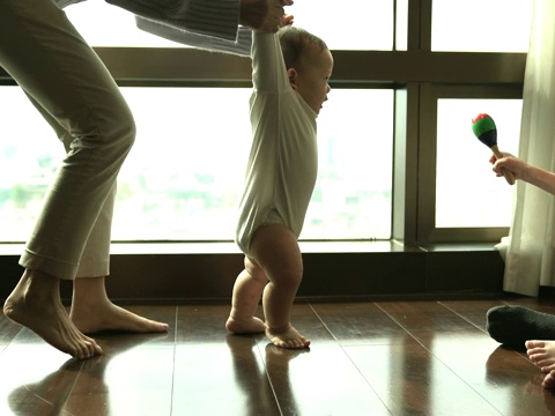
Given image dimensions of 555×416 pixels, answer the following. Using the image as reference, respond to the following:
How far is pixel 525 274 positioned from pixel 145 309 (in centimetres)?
109

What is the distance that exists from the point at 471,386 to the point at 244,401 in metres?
0.43

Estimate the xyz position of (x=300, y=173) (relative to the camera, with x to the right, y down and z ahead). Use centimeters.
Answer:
(5, -8, 188)

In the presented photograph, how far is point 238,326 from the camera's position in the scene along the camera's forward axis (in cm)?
193

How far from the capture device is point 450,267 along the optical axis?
7.85ft

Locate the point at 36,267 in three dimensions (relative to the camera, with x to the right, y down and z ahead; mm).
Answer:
(-467, 115, 1575)

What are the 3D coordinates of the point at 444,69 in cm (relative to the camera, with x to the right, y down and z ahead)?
(50, -41, 243)

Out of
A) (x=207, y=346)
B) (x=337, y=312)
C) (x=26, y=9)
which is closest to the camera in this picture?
(x=26, y=9)

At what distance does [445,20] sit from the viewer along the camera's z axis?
256 cm

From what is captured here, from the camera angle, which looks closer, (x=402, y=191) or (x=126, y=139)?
(x=126, y=139)

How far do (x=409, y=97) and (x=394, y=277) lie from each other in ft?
1.80

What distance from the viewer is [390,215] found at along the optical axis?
2635mm

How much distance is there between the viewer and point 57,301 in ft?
5.39

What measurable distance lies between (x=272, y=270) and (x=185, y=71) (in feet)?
2.61

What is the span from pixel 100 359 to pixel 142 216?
92 cm

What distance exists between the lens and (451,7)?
8.39 ft

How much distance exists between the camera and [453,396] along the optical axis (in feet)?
4.70

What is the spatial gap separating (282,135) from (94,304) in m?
0.60

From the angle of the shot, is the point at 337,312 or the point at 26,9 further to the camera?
the point at 337,312

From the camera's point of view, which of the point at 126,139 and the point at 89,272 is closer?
the point at 126,139

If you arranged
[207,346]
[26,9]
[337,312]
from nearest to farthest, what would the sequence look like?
[26,9], [207,346], [337,312]

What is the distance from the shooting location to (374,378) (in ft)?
5.07

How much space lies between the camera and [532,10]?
2.39 meters
